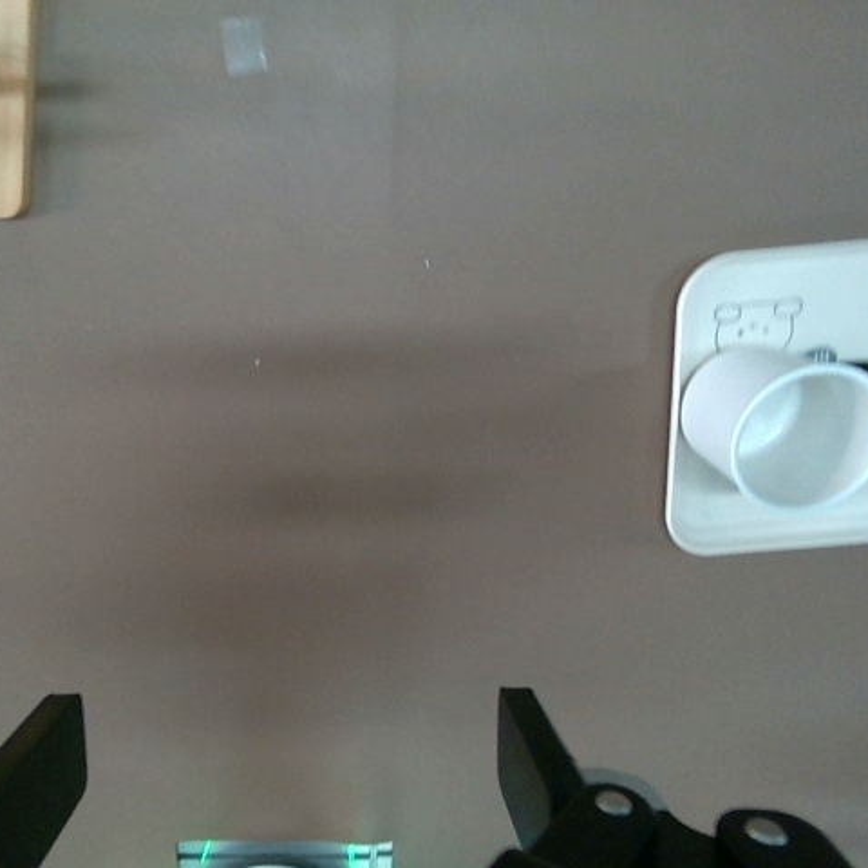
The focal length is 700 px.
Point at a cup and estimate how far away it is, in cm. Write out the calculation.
Pixel: (798, 429)
Opposite edges: (769, 504), (799, 357)
Apparent size = sqrt((799 - 769)^2 + (504 - 357)^2) = 150 px
Physical size: about 9.4 cm
Depth = focal length * physical size / apparent size = 700 * 9.4 / 150 = 43.9 cm
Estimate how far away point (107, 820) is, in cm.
62.1
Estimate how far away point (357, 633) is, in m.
0.56
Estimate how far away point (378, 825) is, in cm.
62.3
